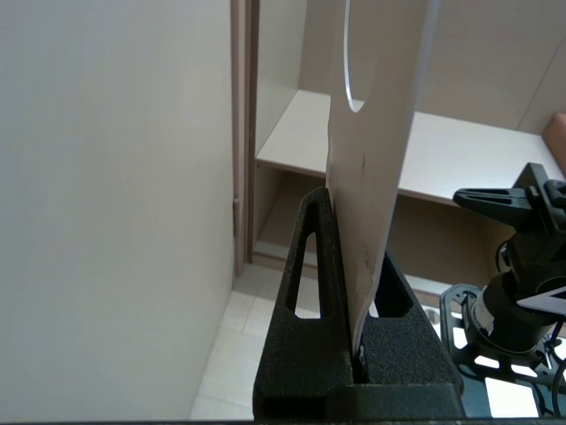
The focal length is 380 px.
Depth reading at the point at (124, 326)?
(1) 31.0 in (2) 20.4 in (3) 8.9 in (4) 13.5 in
2
How far back from the lens is the point at (463, 99)?
(1) 49.4 in (2) 73.0 in
1
Which is nearer to the camera, would you say: the point at (144, 287) or the point at (473, 178)?
(1) the point at (473, 178) (2) the point at (144, 287)
2
quick q: the point at (225, 369) under 60 in from the cam?
(1) No (2) Yes
2
How far off is the point at (144, 287) from the point at (124, 326)?
(1) 4.6 in (2) 8.3 in (3) 15.1 in (4) 2.5 in
4
In the actual world, the point at (473, 178) is how far from the point at (225, 369)?
(1) 23.1 in (2) 34.2 in
2
Less than 9.7 in from the camera: is that where the point at (95, 241) is?
(1) No (2) Yes
1
